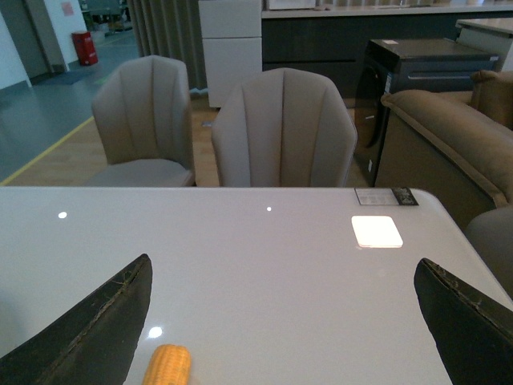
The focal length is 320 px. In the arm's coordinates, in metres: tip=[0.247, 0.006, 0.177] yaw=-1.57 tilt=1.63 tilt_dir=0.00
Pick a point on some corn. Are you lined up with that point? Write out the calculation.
Corn: pixel (166, 366)
Going straight down, the gripper lands: below the image
Gap right in the image ≈ -0.123 m
Gap up in the image ≈ 0.162 m
Image right, in the arm's axes = (cos(yaw), sin(yaw)) = (cos(-1.57), sin(-1.57)) = (0.001, -1.000)
Image up, in the arm's axes = (-sin(yaw), cos(yaw)) = (1.000, 0.001)
Move = gap right · image right + gap up · image up = -0.123 · (0.001, -1.000) + 0.162 · (1.000, 0.001) = (0.162, 0.123) m
Target = tip + move = (0.247, 0.006) + (0.162, 0.123) = (0.409, 0.129) m
Length of the move = √(0.162² + 0.123²) = 0.203 m
Lined up (within 0.02 m)? 0.203 ≥ 0.02, so no
